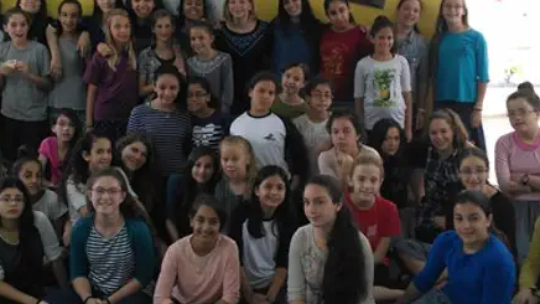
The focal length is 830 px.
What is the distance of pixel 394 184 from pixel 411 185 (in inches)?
4.7

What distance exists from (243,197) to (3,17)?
229cm

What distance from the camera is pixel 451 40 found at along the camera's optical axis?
16.0 ft

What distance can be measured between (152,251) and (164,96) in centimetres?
97

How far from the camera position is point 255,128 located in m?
4.14

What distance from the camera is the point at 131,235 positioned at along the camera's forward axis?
11.8 feet

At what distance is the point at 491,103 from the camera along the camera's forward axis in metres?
9.80

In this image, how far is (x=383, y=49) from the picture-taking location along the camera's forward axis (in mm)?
4626

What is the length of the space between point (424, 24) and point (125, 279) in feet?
8.58

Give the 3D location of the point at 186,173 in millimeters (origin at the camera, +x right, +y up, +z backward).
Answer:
(-402, -101, -3988)

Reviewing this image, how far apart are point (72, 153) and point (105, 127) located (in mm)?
517

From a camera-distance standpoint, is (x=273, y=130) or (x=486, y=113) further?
(x=486, y=113)

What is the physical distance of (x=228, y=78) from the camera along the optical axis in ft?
15.2

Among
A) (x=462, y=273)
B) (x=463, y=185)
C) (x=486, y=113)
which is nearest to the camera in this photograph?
(x=462, y=273)

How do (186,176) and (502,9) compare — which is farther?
(502,9)

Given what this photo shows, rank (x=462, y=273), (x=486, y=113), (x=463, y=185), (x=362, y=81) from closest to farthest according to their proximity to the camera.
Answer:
(x=462, y=273) → (x=463, y=185) → (x=362, y=81) → (x=486, y=113)

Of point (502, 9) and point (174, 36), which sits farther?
point (502, 9)

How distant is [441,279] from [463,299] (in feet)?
0.69

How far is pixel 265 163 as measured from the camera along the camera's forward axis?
163 inches

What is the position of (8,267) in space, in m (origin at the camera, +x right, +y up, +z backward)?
(-1.17, -0.51, -3.68)

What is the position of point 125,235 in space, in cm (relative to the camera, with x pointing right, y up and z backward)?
(-62, -36, -358)

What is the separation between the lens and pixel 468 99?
492cm

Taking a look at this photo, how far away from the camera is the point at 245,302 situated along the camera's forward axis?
140 inches
